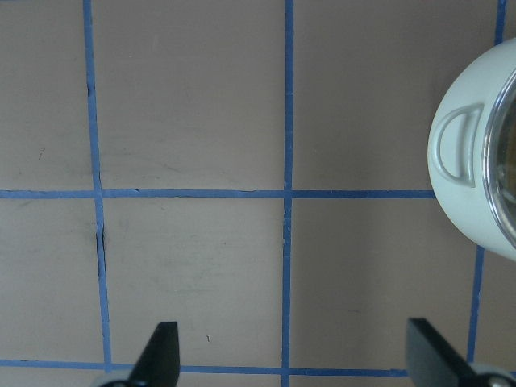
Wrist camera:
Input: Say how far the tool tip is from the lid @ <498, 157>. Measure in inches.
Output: Close to 10.2 inches.
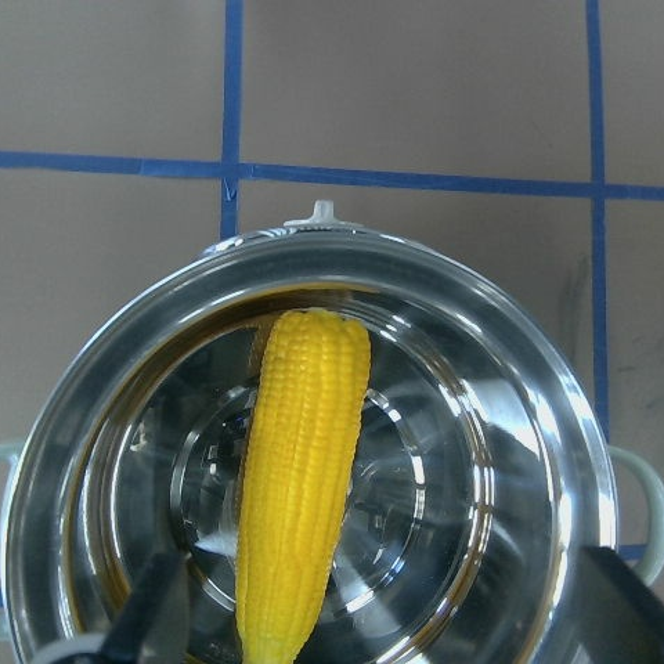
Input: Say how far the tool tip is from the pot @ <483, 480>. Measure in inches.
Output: Close to 6.8 inches.
